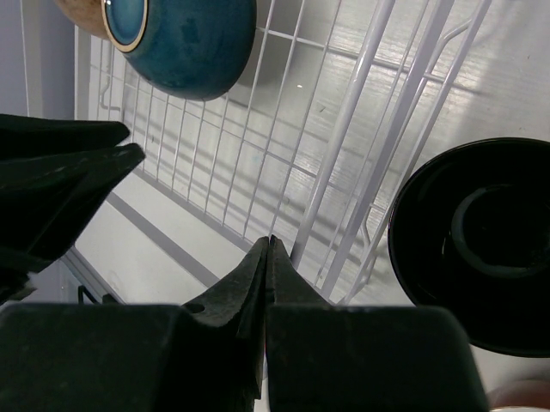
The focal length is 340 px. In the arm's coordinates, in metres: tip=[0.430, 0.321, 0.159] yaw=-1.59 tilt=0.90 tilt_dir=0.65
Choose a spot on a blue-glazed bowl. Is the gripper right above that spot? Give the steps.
Blue-glazed bowl: at (190, 46)
Going straight down, the gripper lands at: (390, 197)
Error right in the image ≈ -0.111 m
Error up in the image ≈ 0.106 m
Image right, in the arm's axes = (cos(yaw), sin(yaw)) = (cos(-1.59), sin(-1.59)) = (-0.019, -1.000)
Image up, in the arm's axes = (-sin(yaw), cos(yaw)) = (1.000, -0.019)
Move = error right × image right + error up × image up = -0.111 × (-0.019, -1.000) + 0.106 × (1.000, -0.019) = (0.108, 0.109) m
New position = tip + move = (0.430, 0.321) + (0.108, 0.109) = (0.538, 0.430) m
Distance to move = √(0.108² + 0.109²) = 0.153 m
Lined up (within 0.02 m)? 0.153 ≥ 0.02, so no
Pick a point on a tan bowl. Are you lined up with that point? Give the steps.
Tan bowl: at (82, 12)
Going straight down, the gripper lands at: (390, 197)
Error right in the image ≈ -0.248 m
Error up in the image ≈ 0.152 m
Image right, in the arm's axes = (cos(yaw), sin(yaw)) = (cos(-1.59), sin(-1.59)) = (-0.019, -1.000)
Image up, in the arm's axes = (-sin(yaw), cos(yaw)) = (1.000, -0.019)
Move = error right × image right + error up × image up = -0.248 × (-0.019, -1.000) + 0.152 × (1.000, -0.019) = (0.157, 0.245) m
New position = tip + move = (0.430, 0.321) + (0.157, 0.245) = (0.587, 0.566) m
Distance to move = √(0.157² + 0.245²) = 0.291 m
Lined up (within 0.02 m)? 0.291 ≥ 0.02, so no
